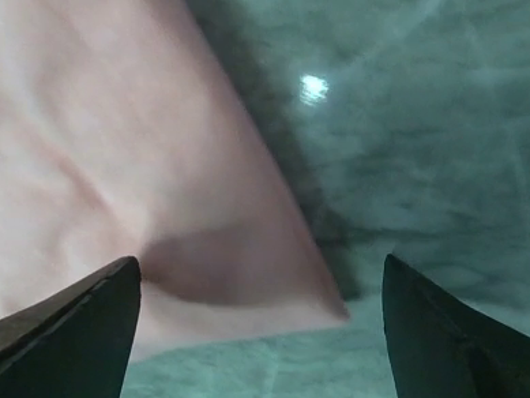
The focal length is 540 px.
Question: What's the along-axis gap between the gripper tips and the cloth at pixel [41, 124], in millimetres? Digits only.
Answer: 27

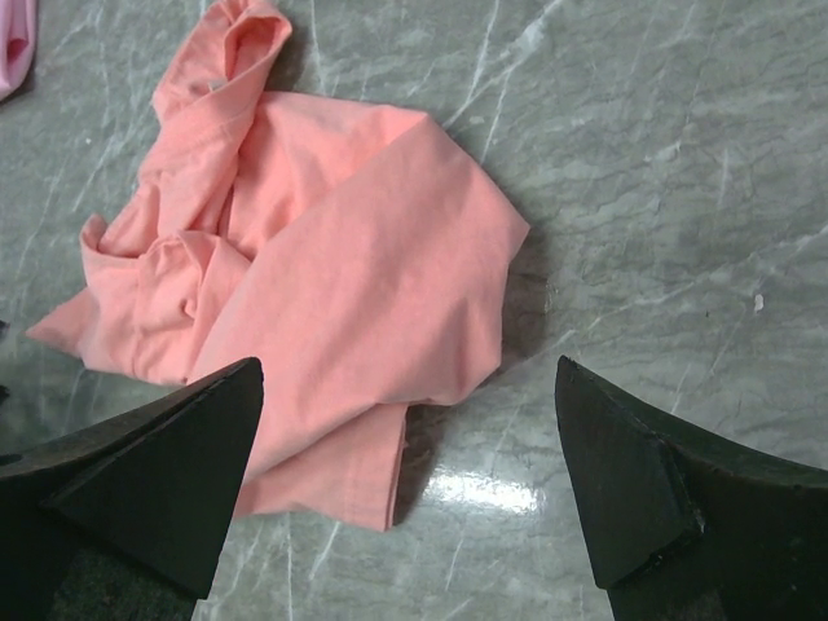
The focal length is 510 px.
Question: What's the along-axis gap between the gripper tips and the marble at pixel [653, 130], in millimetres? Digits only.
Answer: 151

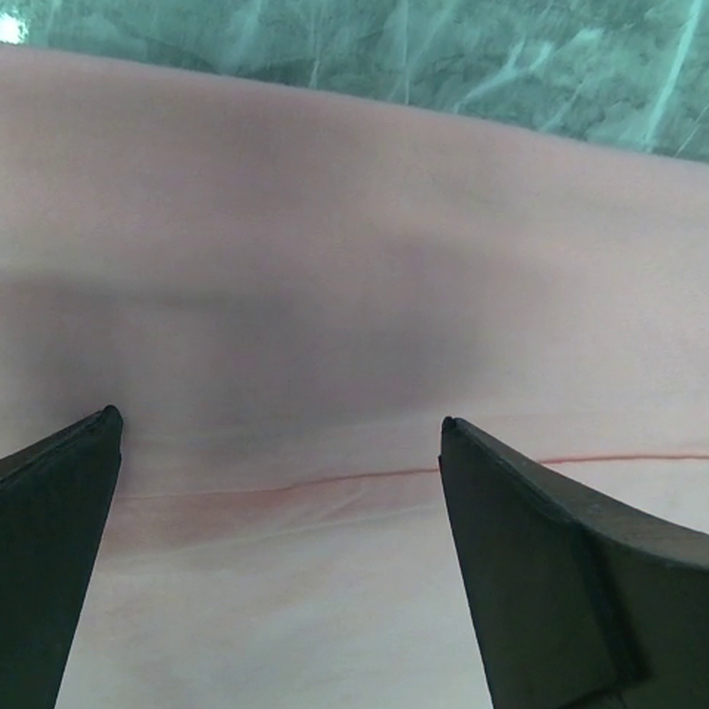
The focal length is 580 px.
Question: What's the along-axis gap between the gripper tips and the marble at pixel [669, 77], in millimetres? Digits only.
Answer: 87

